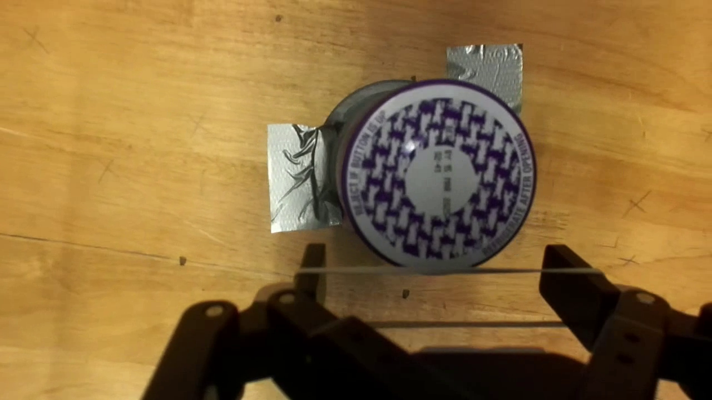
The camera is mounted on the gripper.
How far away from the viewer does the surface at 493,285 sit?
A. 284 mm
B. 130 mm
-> A
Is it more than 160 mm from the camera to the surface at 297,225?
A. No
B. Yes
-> B
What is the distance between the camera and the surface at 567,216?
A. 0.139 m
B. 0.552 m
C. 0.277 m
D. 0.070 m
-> C
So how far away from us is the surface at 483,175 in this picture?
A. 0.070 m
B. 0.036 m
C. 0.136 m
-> C
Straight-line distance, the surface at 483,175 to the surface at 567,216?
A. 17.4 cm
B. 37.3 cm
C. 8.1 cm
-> A
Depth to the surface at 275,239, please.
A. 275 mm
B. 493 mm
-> A
